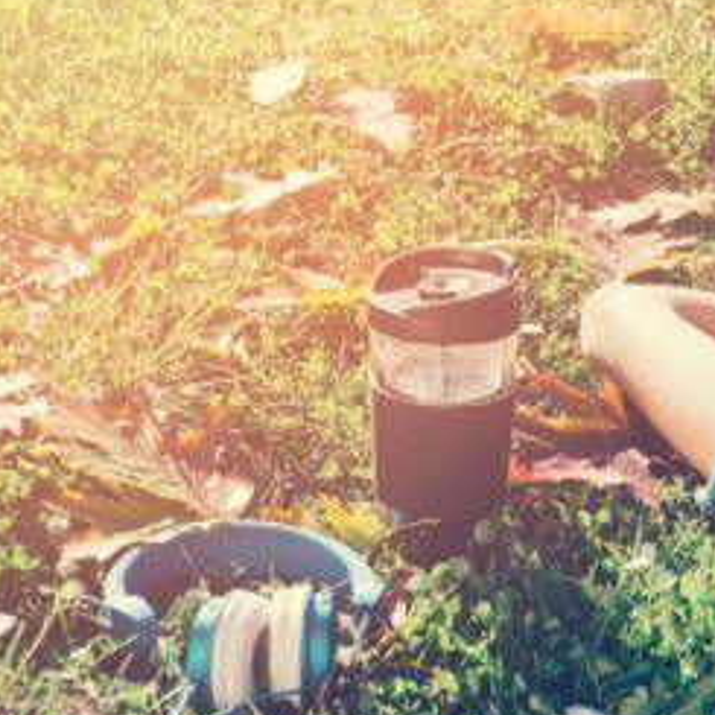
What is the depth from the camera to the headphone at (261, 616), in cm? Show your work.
Edges: (101, 595), (383, 595)
True span parallel to the image plane ≈ 38.3 cm
Span in the image = 383 - 101 = 282 px
Focal length ≈ 1680 px
Distance from the camera = focal length * true span / span in the image = 1680 * 38.3 / 282 = 228.2 cm
